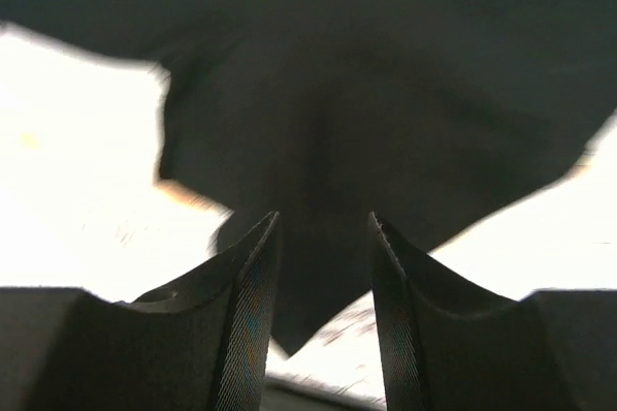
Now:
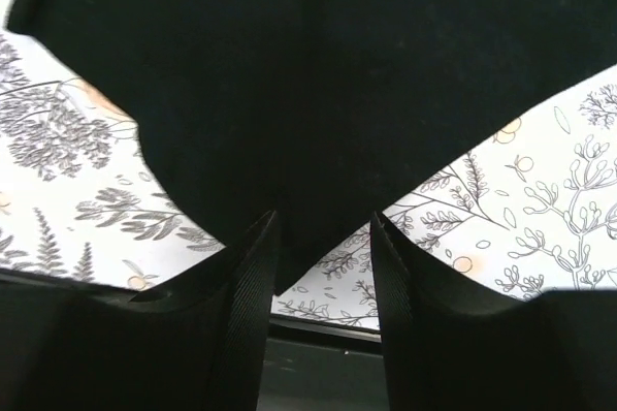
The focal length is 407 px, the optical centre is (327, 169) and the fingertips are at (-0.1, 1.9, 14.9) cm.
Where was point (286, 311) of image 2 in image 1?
[290, 375]
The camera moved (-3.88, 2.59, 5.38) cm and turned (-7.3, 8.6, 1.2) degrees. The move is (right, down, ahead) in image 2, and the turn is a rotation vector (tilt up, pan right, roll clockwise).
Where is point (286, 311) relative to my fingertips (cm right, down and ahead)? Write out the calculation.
In image 1: (290, 375)
Lens distortion: small
Corrected for the turn = (290, 375) rotated by (7.3, -8.6, -1.2) degrees = (234, 319)
Shift in x = 234 - 286 = -52 px
Pixels from centre = 234 - 327 = -93 px
Depth = (focal length × move right - pixels from centre × move ahead) / shift = (407 × (-3.88) - (-93) × 5.38) / (-52) = (-1579.16 - (-500.34)) / (-52) = -1078.82 / (-52) = 20.7 cm
Right of the camera = (x - centre x) × depth / focal length = (286 - 327) × 20.7 / 407 = -2.1 cm
Down from the camera = (y - centre y) × depth / focal length = (311 - 169) × 20.7 / 407 = 7.2 cm
From the fingertips = (right, down, depth) - fingertips = (-2.1, 7.2, 20.7) - (-0.1, 1.9, 14.9) = (-2.0, 5.3, 5.8) cm
Between the fingers? no
